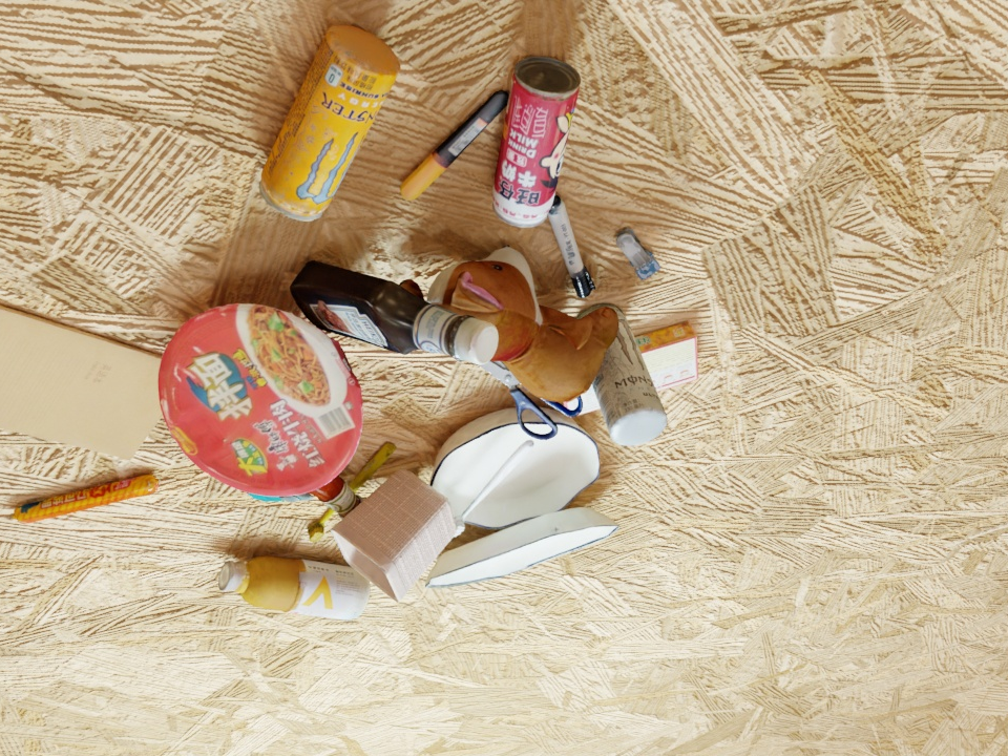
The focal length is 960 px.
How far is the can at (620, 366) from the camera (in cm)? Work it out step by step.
Endpoints: (591, 305), (646, 443)
Actual size ≈ 14.8 cm
Size in the image = sqrt((646 - 591)^2 + (443 - 305)^2) = 149 px
Distance = focal length * actual size / size in the image = 960 * 14.8 / 149 = 95.4 cm
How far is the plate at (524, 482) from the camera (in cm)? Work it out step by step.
Endpoints: (434, 489), (593, 440)
Actual size ≈ 19.7 cm
Size in the image = sqrt((593 - 434)^2 + (489 - 440)^2) = 166 px
Distance = focal length * actual size / size in the image = 960 * 19.7 / 166 = 113.9 cm
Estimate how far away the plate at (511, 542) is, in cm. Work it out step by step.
Endpoints: (427, 583), (607, 517)
Actual size ≈ 24.7 cm
Size in the image = sqrt((607 - 427)^2 + (583 - 517)^2) = 192 px
Distance = focal length * actual size / size in the image = 960 * 24.7 / 192 = 123.5 cm
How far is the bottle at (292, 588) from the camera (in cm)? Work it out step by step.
Endpoints: (218, 574), (367, 597)
Actual size ≈ 19.0 cm
Size in the image = sqrt((367 - 218)^2 + (597 - 574)^2) = 151 px
Distance = focal length * actual size / size in the image = 960 * 19.0 / 151 = 120.8 cm
